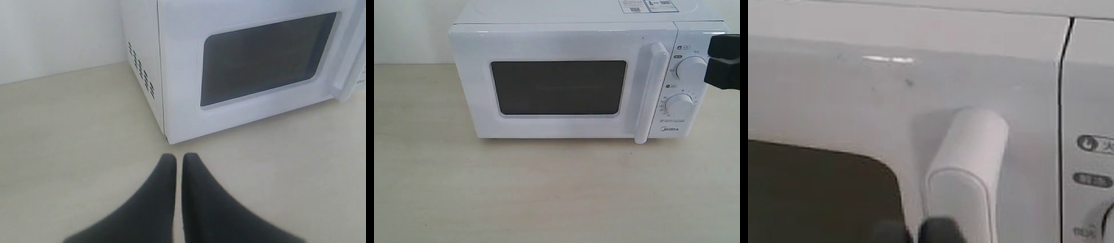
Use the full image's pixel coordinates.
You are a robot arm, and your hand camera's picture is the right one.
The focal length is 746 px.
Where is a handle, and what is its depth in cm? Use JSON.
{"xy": [965, 175], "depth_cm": 23.2}
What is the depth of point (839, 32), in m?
0.272
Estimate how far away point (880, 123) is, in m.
0.277
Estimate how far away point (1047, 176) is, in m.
0.263
